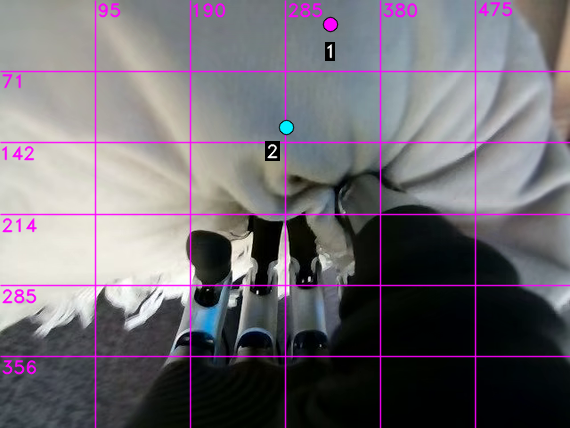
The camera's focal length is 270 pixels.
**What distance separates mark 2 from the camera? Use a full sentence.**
Mark 2 lies at roughly 7.8cm from the camera.

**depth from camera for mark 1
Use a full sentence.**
The image puts mark 1 at a depth of 6.8cm.

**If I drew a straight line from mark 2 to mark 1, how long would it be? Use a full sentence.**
The 3D distance between mark 2 and mark 1 comes to 2.6cm.

